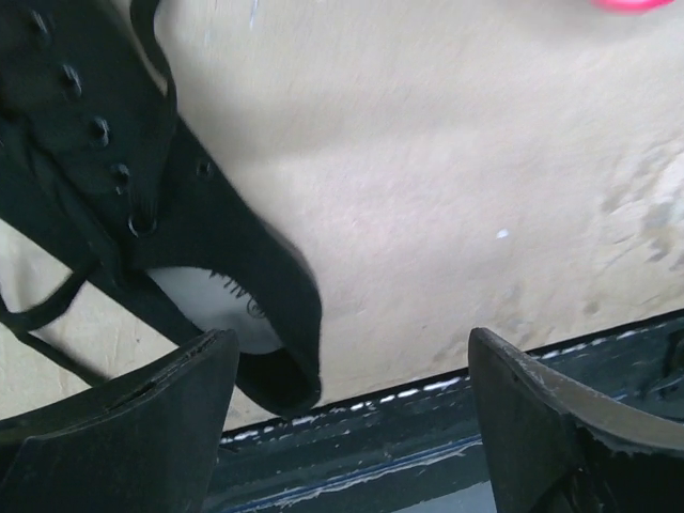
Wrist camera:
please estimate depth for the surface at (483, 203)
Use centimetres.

26.1 centimetres

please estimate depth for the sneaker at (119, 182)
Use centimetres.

15.9 centimetres

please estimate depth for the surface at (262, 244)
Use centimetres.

19.8 centimetres

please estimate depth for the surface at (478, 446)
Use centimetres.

34.0 centimetres

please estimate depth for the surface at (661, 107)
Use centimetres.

26.2 centimetres

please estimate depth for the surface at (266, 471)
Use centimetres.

30.1 centimetres

